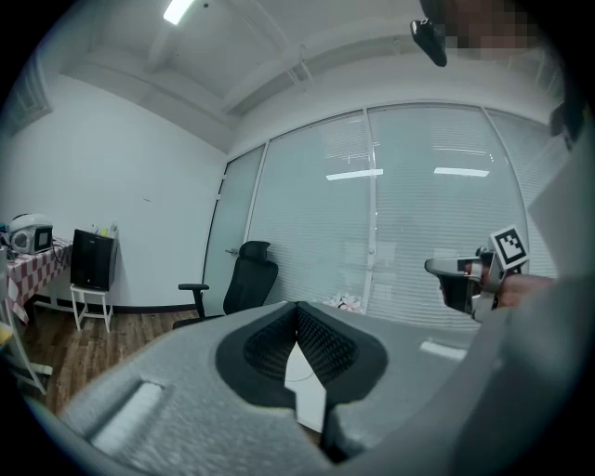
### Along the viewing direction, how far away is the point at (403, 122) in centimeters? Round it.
74 centimeters.

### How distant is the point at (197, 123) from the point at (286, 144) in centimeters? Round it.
166 centimeters.

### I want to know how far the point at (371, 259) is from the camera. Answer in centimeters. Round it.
74 centimeters.

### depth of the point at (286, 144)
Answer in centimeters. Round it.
133 centimeters.

